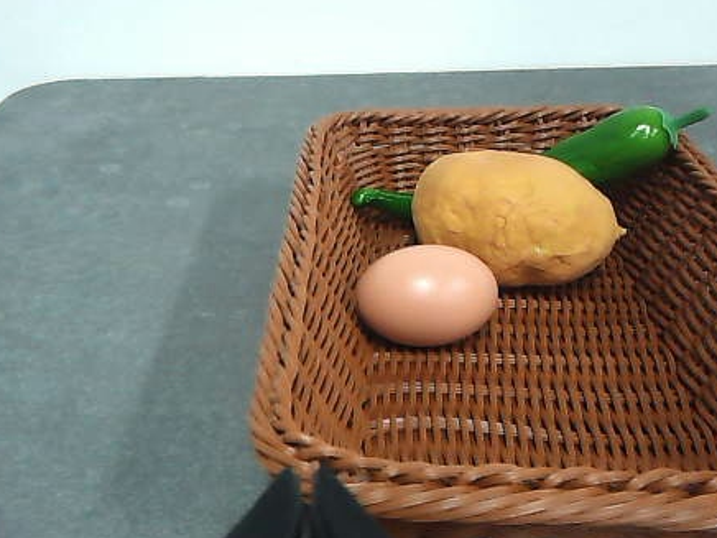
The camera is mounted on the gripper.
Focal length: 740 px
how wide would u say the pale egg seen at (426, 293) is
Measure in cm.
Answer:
~5.9 centimetres
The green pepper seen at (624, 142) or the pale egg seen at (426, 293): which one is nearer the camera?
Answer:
the pale egg
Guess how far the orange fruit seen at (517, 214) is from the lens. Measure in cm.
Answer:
~32.5 centimetres
